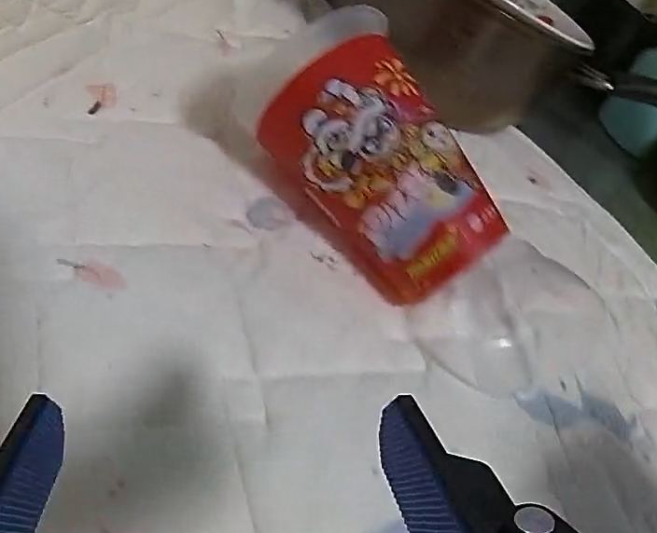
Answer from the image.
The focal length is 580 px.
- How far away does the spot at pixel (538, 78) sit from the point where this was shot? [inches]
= 13.8
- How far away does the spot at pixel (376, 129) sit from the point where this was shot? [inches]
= 8.9
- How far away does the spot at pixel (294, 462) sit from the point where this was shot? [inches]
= 7.8
